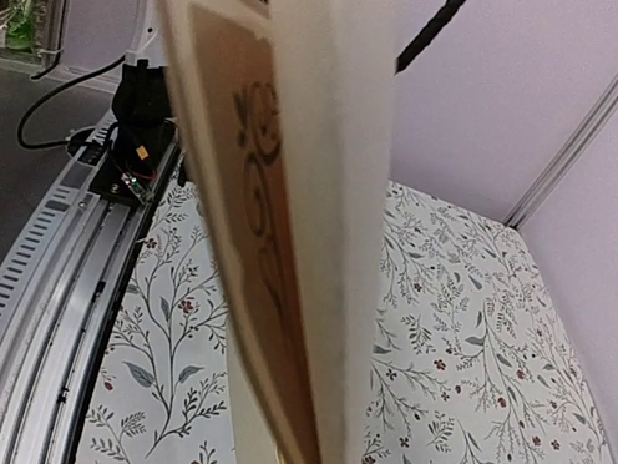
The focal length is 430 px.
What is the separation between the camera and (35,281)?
0.368 metres

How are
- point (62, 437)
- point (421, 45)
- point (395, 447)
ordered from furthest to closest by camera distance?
point (395, 447) → point (62, 437) → point (421, 45)

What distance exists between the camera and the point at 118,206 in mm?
487

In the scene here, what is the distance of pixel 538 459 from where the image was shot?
432mm

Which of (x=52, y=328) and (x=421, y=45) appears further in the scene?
(x=52, y=328)

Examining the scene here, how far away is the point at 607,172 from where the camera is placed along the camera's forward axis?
68.1 cm

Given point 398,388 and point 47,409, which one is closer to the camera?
point 47,409

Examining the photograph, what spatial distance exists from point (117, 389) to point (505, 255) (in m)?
0.706

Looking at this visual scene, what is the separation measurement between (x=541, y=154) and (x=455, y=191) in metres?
0.210

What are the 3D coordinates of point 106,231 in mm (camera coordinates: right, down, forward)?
(-233, -3, 452)

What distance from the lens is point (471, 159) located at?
32.21 inches

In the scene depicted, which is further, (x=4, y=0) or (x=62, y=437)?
(x=4, y=0)

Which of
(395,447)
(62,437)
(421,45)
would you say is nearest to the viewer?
(421,45)

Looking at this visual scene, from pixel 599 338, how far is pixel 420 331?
37.5cm

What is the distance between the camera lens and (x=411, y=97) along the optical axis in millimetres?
730

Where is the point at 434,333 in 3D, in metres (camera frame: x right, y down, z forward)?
(0.165, 0.134, 0.533)

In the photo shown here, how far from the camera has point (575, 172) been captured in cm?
76.7

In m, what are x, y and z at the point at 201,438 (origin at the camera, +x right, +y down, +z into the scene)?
(-0.096, 0.177, 0.330)

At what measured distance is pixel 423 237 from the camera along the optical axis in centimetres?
69.0

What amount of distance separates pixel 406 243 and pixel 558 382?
334 millimetres

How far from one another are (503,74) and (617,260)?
396 mm

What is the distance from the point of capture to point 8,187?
0.433 m

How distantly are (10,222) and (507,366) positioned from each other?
2.197 ft
